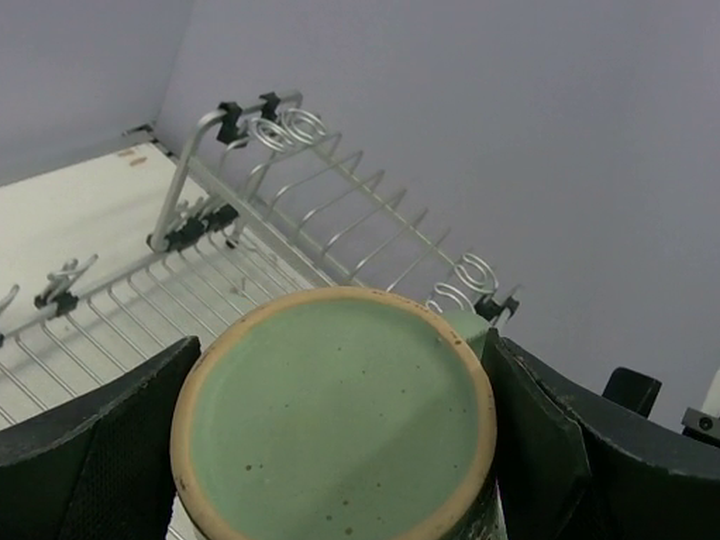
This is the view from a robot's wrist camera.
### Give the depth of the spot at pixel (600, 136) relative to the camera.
Depth: 57.0cm.

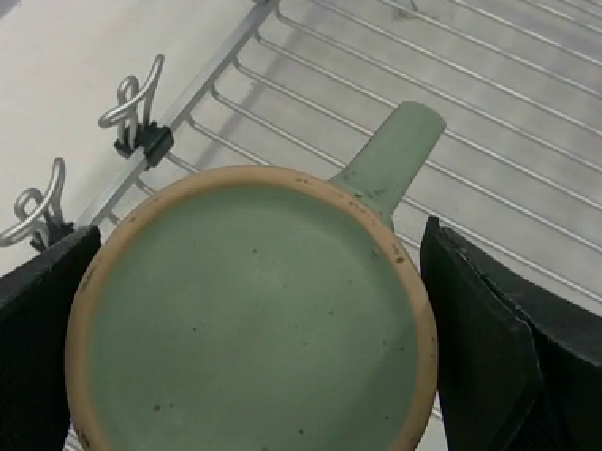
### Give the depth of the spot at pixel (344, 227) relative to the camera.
Depth: 12.6cm.

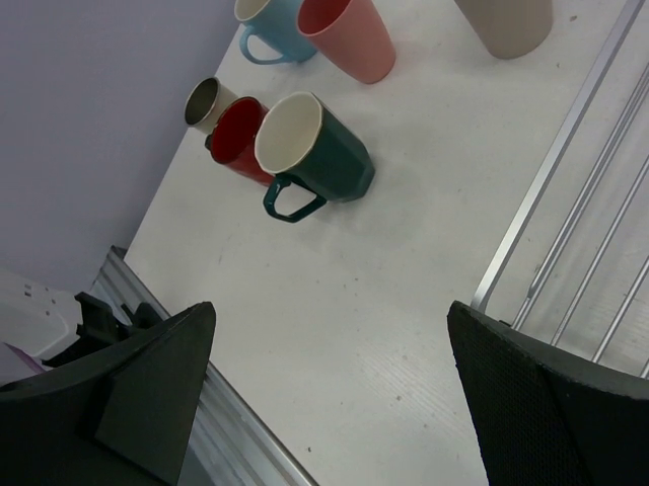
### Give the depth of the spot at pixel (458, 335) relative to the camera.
Depth: 13.3cm.

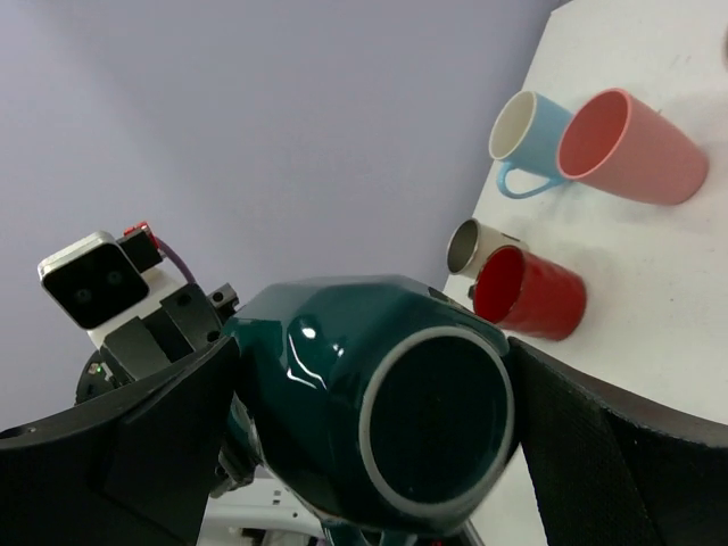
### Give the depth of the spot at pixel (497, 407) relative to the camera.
Depth: 10.9cm.

